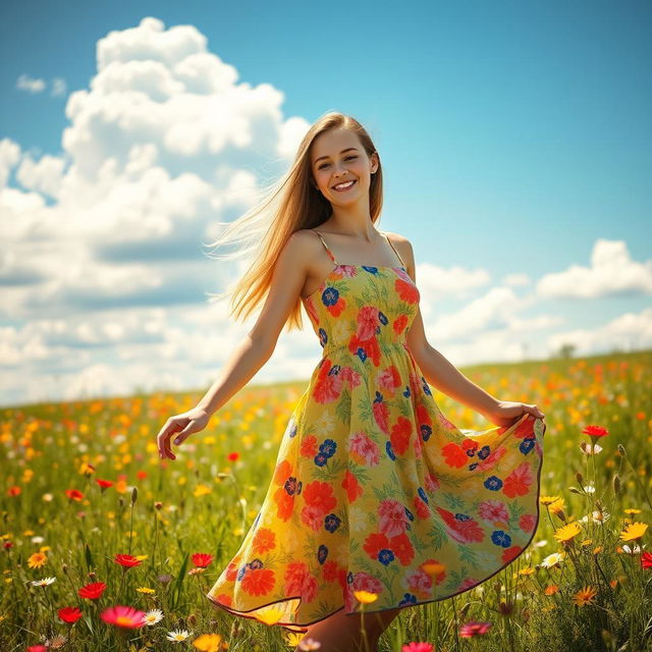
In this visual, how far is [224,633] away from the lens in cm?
280

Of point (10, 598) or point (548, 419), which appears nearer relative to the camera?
point (10, 598)

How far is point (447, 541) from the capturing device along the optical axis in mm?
2408

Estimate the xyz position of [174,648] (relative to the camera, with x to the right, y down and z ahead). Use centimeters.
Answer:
(-55, 117, 262)

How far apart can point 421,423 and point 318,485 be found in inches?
19.2

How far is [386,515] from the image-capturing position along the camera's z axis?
238cm

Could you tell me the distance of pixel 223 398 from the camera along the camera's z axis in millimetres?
2613

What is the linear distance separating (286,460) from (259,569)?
1.29ft

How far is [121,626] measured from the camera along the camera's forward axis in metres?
1.93

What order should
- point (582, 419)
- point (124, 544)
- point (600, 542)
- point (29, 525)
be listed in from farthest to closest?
1. point (582, 419)
2. point (29, 525)
3. point (124, 544)
4. point (600, 542)

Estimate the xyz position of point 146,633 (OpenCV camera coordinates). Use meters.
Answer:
(-0.68, 1.17, 2.74)

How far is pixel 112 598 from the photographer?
3045 millimetres

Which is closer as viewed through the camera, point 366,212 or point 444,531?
point 444,531

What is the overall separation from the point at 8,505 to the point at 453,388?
353 cm

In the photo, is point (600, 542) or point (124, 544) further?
point (124, 544)

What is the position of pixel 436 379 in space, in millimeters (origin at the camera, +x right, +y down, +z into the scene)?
(469, 227, 3055)

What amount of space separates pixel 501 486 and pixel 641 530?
19.4 inches

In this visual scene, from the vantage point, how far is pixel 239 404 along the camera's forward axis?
916 centimetres

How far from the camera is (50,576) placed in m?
3.48

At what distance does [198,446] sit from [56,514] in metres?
1.97

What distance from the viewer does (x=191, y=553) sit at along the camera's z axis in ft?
11.8

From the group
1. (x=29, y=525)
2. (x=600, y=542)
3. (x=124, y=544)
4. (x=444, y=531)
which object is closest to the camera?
(x=444, y=531)

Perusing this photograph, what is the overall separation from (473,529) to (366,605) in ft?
1.72
